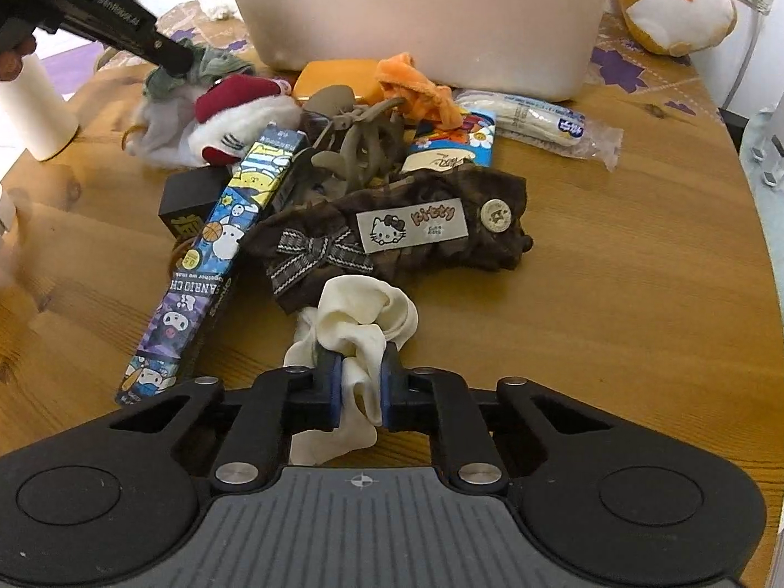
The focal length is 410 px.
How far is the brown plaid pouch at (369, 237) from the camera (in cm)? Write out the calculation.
Real size ≈ 12.0 cm
Opposite edges: (259, 260), (525, 207)
Size in the image = √((525 − 259)² + (260 − 207)²) = 271 px
Depth = focal length × real size / size in the image = 410 × 12.0 / 271 = 18.2 cm
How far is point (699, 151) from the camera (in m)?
0.221
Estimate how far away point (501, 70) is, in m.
0.244
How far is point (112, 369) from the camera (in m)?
0.189
